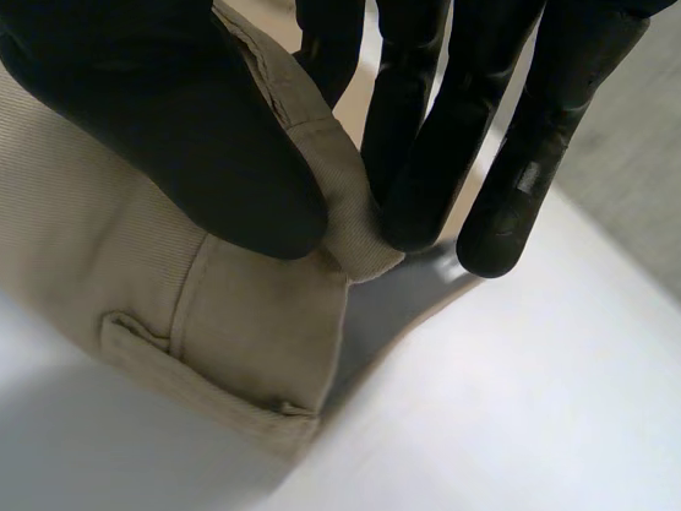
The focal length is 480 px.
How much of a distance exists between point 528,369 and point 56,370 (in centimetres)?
24.4

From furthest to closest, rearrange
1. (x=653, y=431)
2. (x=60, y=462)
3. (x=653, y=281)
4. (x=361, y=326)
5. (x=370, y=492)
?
(x=653, y=281)
(x=653, y=431)
(x=361, y=326)
(x=370, y=492)
(x=60, y=462)

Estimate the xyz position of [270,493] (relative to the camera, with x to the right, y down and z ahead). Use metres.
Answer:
(-0.022, 0.076, 0.152)

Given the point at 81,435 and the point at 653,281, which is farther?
the point at 653,281

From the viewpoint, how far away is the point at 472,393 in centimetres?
24.0

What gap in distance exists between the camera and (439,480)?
0.191 metres

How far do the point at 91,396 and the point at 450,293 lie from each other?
7.92 inches

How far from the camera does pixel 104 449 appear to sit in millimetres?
137

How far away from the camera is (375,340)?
229mm

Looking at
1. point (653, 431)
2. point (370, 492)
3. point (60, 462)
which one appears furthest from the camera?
point (653, 431)

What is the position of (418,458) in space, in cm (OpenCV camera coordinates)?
(3.1, 8.2, 19.3)

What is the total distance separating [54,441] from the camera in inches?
5.22

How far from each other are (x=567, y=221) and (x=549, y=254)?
15.0 cm

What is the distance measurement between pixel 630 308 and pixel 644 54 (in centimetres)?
30.6

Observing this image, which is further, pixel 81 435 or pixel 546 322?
pixel 546 322

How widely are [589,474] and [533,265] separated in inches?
7.38

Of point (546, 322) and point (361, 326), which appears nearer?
point (361, 326)

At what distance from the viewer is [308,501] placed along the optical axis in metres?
0.157

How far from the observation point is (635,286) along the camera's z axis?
21.11 inches

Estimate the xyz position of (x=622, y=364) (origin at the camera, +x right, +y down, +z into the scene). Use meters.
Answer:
(0.217, 0.084, 0.366)

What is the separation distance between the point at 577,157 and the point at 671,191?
0.115 metres

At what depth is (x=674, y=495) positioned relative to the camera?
0.284 metres

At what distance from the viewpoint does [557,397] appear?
0.281 meters
